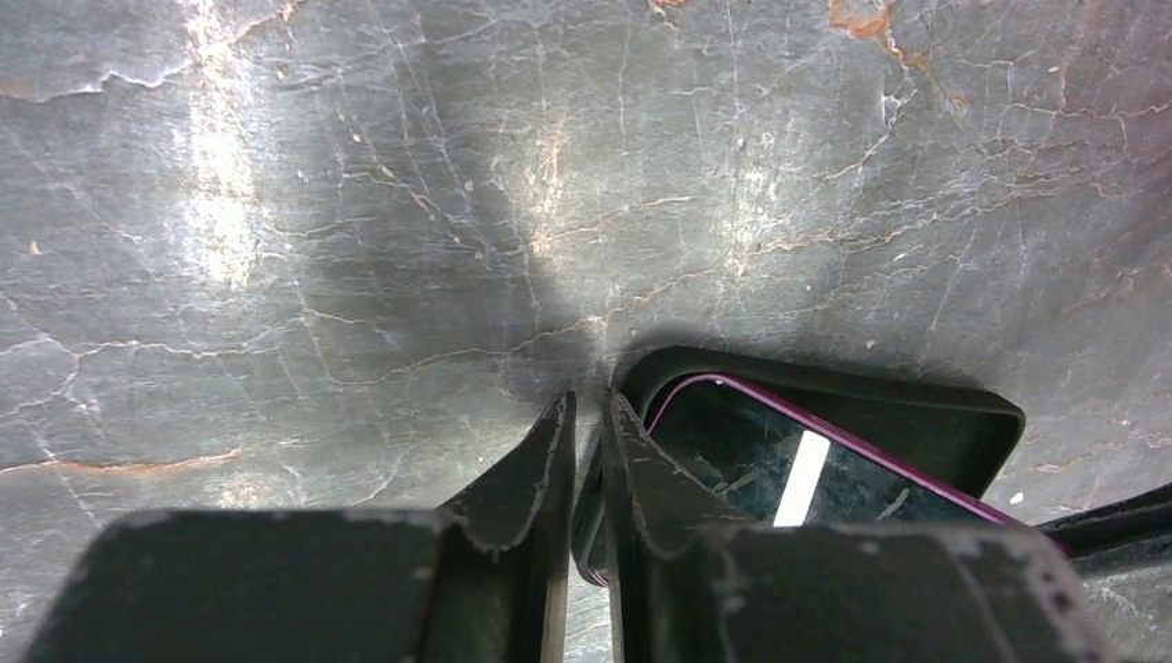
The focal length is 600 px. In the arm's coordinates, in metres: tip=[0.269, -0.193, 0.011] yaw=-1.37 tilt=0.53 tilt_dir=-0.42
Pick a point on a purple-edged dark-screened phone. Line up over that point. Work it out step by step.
Purple-edged dark-screened phone: at (787, 466)
Where the gripper would land: (583, 399)
Error right in the image ~ 0.057 m
Error up in the image ~ -0.027 m
Image right, in the arm's axes = (cos(yaw), sin(yaw)) = (cos(-1.37), sin(-1.37)) = (0.199, -0.980)
Image up, in the arm's axes = (-sin(yaw), cos(yaw)) = (0.980, 0.199)
Move = error right * image right + error up * image up = 0.057 * (0.199, -0.980) + (-0.027) * (0.980, 0.199) = (-0.015, -0.061) m
Target = tip + move = (0.269, -0.193) + (-0.015, -0.061) = (0.254, -0.254) m
Distance to move = sqrt((-0.015)**2 + (-0.061)**2) = 0.063 m
Lined up before the move (within 0.02 m)? 0.063 >= 0.02, so no
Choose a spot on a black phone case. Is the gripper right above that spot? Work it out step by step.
Black phone case: at (950, 428)
Where the gripper would land: (583, 399)
Error right in the image ~ 0.122 m
Error up in the image ~ -0.031 m
Image right, in the arm's axes = (cos(yaw), sin(yaw)) = (cos(-1.37), sin(-1.37)) = (0.199, -0.980)
Image up, in the arm's axes = (-sin(yaw), cos(yaw)) = (0.980, 0.199)
Move = error right * image right + error up * image up = 0.122 * (0.199, -0.980) + (-0.031) * (0.980, 0.199) = (-0.006, -0.126) m
Target = tip + move = (0.269, -0.193) + (-0.006, -0.126) = (0.263, -0.319) m
Distance to move = sqrt((-0.006)**2 + (-0.126)**2) = 0.126 m
Lined up (within 0.02 m)? 0.126 >= 0.02, so no
